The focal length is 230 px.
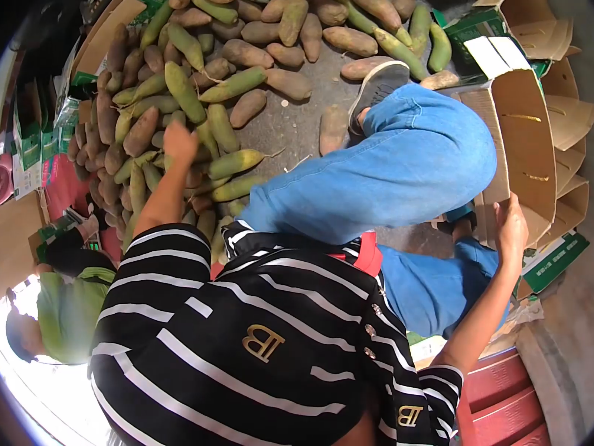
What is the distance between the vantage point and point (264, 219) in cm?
35.6

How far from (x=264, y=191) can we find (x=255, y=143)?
0.35m

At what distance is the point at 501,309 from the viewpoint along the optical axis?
0.24m

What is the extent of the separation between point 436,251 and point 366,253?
0.55 metres

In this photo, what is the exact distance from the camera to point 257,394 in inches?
5.01

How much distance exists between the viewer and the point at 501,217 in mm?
277

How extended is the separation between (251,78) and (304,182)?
15.13 inches

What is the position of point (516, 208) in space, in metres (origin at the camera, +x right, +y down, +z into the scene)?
(0.368, -0.021, 0.250)

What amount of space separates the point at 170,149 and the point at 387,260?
549 mm

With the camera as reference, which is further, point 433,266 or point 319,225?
point 433,266

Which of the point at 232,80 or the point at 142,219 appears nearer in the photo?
the point at 142,219

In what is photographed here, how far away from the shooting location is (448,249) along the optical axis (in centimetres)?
69.5

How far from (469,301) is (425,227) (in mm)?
437

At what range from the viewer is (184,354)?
0.400ft

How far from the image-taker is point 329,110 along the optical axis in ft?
1.72

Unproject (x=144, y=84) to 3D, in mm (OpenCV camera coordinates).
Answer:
(-431, -377, 438)

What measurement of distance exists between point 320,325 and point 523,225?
36.7cm

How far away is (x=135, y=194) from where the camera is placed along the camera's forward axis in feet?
1.77

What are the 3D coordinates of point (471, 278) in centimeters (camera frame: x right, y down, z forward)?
(34.3, 11.2, 34.5)

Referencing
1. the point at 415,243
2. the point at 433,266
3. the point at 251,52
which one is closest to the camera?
the point at 433,266

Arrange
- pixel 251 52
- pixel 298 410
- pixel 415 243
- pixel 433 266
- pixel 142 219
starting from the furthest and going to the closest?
pixel 415 243, pixel 251 52, pixel 433 266, pixel 142 219, pixel 298 410

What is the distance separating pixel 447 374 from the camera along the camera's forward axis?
23.9 centimetres

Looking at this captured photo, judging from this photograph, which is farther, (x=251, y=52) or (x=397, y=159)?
(x=251, y=52)
